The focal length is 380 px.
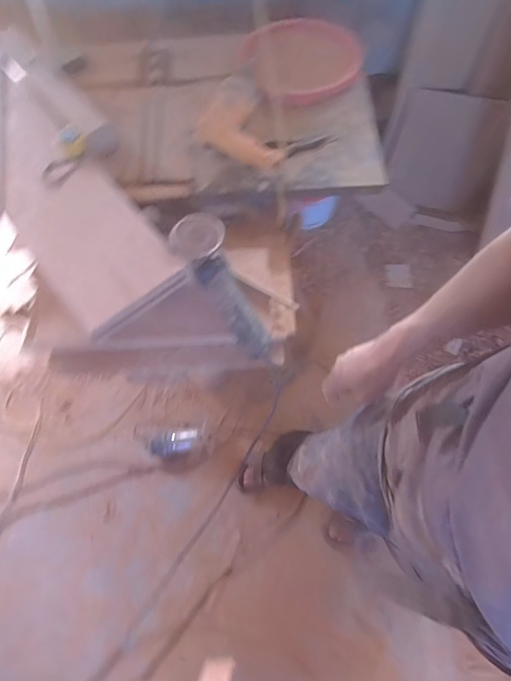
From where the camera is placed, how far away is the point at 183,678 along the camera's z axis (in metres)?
1.123

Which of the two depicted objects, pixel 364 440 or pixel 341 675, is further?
pixel 341 675

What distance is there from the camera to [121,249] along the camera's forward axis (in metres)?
0.695

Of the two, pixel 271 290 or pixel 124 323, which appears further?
pixel 271 290

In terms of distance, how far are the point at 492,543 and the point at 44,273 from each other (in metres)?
0.749

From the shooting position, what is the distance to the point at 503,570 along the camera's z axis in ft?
0.868

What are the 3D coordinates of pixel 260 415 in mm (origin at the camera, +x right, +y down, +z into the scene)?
(19, 265, 1350)

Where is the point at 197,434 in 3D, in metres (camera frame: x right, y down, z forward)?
(-0.191, 0.309, 1.250)

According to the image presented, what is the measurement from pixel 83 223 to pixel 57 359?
26.8 cm

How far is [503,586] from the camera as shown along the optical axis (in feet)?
0.879

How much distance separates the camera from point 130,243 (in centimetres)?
69.8

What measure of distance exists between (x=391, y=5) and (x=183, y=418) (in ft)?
4.796

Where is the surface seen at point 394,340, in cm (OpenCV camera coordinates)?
(17.2, 0.0, 47.4)

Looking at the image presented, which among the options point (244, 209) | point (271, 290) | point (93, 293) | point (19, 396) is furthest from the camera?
point (19, 396)

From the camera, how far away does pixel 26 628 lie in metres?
1.044

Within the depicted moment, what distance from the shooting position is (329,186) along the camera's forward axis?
0.802 meters

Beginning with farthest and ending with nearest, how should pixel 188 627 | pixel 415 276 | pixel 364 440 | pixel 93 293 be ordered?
1. pixel 415 276
2. pixel 188 627
3. pixel 93 293
4. pixel 364 440

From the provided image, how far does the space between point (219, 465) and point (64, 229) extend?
2.845 feet

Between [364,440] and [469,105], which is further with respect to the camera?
[469,105]

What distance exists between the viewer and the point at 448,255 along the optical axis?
1.587 m

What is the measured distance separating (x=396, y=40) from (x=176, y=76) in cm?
78.8

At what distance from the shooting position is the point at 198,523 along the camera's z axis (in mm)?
1221

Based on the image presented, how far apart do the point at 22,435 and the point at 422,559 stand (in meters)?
1.341
